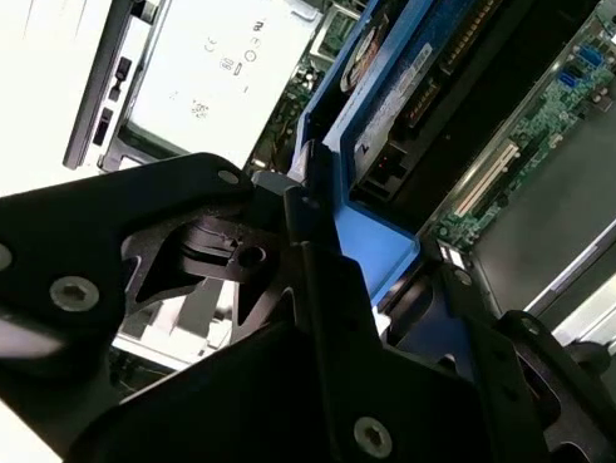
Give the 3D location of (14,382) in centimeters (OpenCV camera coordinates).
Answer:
(-3.8, 2.0, 6.6)

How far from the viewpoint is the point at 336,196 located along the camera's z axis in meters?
0.14

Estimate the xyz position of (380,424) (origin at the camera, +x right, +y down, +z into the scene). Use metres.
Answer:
(0.010, 0.027, 0.069)

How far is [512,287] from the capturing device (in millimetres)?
406

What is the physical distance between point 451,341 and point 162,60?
0.820 feet

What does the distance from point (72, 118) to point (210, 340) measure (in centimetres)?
36.8

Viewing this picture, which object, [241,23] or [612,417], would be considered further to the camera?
[241,23]

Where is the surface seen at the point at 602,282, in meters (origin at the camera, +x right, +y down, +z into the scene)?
(0.208, 0.036, 0.340)

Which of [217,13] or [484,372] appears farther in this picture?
[217,13]

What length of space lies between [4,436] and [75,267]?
0.02 meters

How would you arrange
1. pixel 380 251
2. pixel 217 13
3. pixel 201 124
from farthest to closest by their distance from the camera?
1. pixel 201 124
2. pixel 217 13
3. pixel 380 251

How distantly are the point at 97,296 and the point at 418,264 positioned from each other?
0.09 metres

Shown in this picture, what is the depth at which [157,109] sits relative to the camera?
306 millimetres

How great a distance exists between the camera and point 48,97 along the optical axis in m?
0.47

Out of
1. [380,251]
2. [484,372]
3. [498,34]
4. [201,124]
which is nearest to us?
[484,372]

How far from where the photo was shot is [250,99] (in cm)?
30.0

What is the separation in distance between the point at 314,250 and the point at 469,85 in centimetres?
6.0

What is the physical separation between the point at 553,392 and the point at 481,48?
8.1cm

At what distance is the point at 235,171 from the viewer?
113 millimetres

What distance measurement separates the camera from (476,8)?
113 millimetres

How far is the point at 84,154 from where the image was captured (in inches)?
12.32

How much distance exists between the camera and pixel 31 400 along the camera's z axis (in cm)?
6.5

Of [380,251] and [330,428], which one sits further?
[380,251]
